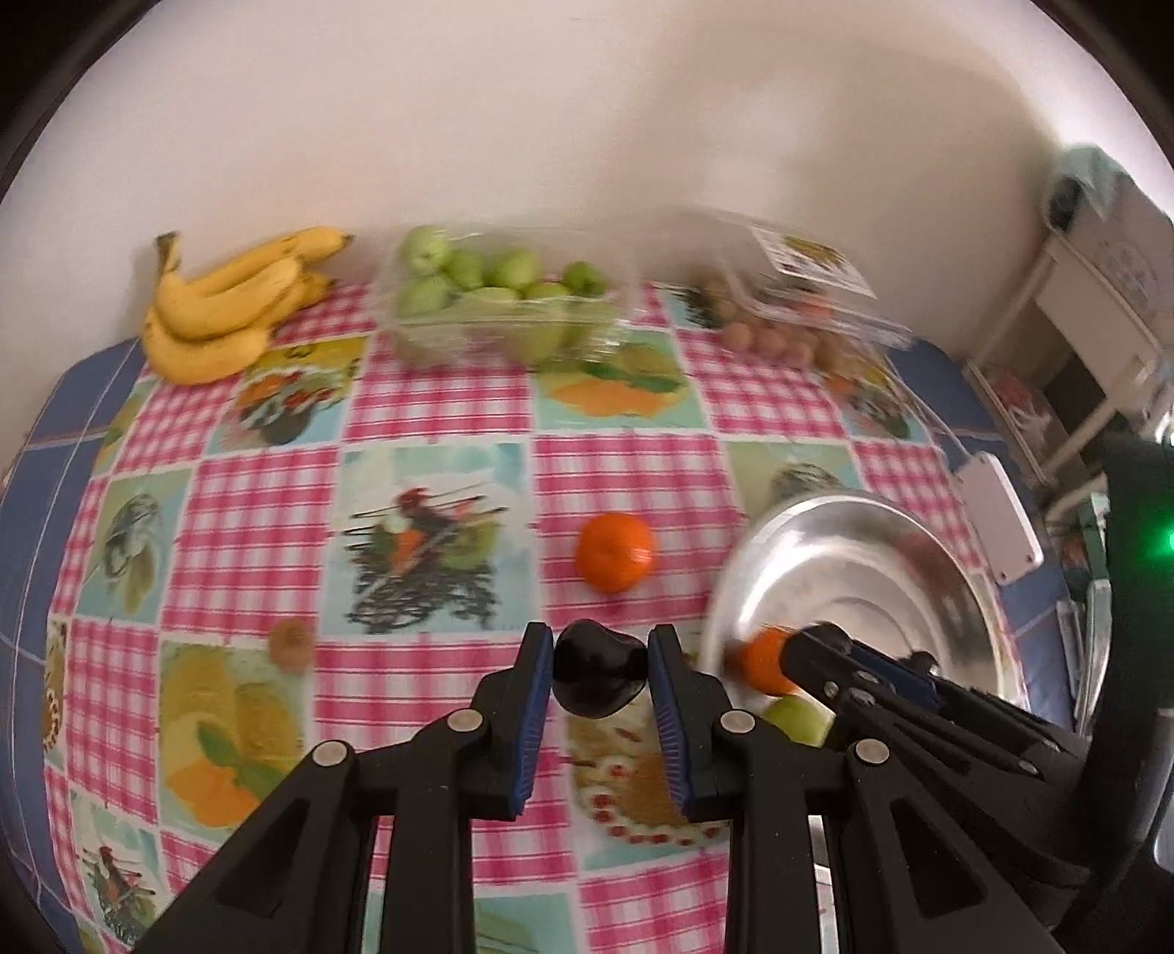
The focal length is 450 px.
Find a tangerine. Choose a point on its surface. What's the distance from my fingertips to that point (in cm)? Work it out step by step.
Where the fingertips would meet: at (593, 633), depth ≈ 13.1 cm
Tangerine: at (617, 548), depth ≈ 20.9 cm
Ahead = object depth - fingertip depth = 20.9 - 13.1 = 7.8 cm
Right of the fingertips ≈ 1.1 cm
Down from the fingertips ≈ -2.0 cm
Total distance = √(ahead² + right² + down²) = √(7.8² + 1.1² + (-2.0)²) = 8.1 cm
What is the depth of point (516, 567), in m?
0.232
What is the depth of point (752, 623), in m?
0.232
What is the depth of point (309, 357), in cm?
29.1
